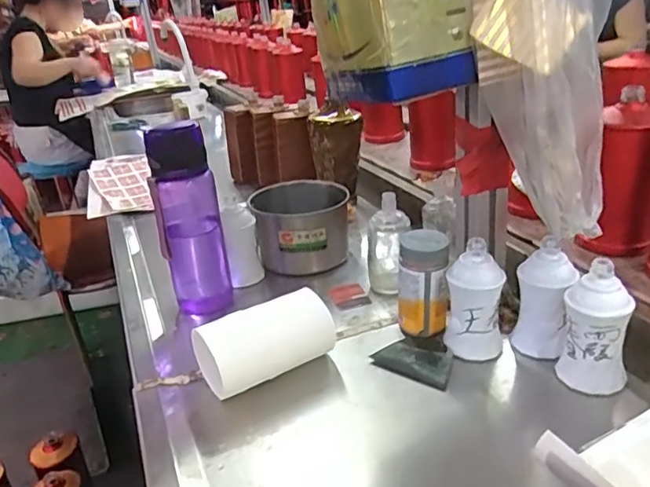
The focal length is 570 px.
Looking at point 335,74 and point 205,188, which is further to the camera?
point 205,188

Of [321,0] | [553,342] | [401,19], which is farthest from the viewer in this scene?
[553,342]

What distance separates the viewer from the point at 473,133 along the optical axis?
587 millimetres

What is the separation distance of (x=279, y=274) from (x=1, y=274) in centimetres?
82.2

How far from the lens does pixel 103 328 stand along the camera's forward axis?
2.133m

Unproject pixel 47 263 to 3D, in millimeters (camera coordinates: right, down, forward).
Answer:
(-654, 47, 1337)

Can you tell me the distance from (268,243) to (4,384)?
1.308 meters

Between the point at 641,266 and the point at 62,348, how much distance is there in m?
1.518

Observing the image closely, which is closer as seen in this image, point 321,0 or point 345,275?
point 321,0

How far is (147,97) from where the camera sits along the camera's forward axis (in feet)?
7.258

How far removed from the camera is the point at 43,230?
165.0cm

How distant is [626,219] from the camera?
2.203 ft

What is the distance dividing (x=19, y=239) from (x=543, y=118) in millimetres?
1191

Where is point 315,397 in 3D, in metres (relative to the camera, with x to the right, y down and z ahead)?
(-0.009, 0.151, 0.556)

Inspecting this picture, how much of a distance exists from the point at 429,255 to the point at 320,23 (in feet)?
0.811

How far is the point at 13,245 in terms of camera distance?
4.156 feet

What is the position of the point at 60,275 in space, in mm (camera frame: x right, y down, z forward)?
(-634, 76, 1361)

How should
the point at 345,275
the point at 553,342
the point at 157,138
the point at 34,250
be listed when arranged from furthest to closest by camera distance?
the point at 34,250 → the point at 345,275 → the point at 157,138 → the point at 553,342

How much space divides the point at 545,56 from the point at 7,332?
7.182ft

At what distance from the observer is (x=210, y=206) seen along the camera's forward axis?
2.346 ft

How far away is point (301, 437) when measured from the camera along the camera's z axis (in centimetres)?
62.3

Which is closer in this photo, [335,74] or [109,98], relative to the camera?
[335,74]

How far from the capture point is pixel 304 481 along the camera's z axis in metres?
0.643
